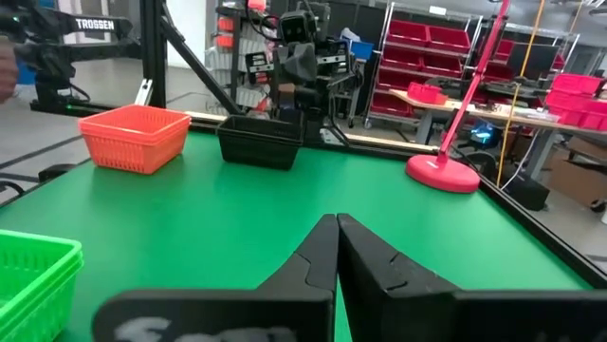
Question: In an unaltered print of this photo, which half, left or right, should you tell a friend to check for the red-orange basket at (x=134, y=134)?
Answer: Left

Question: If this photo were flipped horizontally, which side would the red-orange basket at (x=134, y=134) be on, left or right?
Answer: Right

